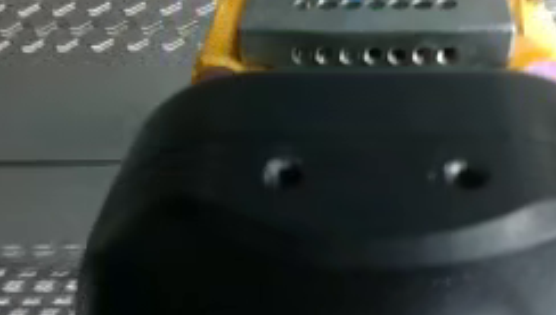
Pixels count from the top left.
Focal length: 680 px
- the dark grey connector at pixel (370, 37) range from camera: 11.8 cm
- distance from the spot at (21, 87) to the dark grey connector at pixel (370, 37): 34.6 cm
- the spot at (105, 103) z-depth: 41.7 cm
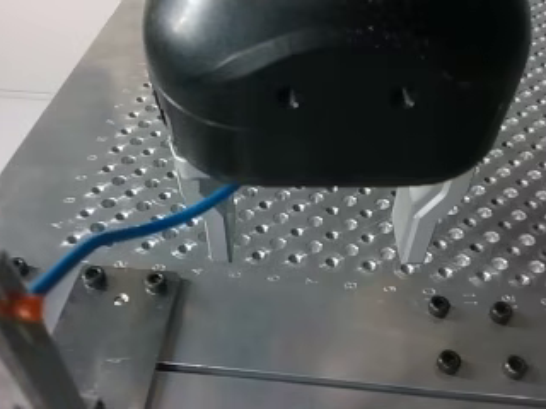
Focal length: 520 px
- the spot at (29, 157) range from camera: 33.0 cm
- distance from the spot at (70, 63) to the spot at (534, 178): 143.3 cm
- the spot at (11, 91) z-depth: 157.4 cm
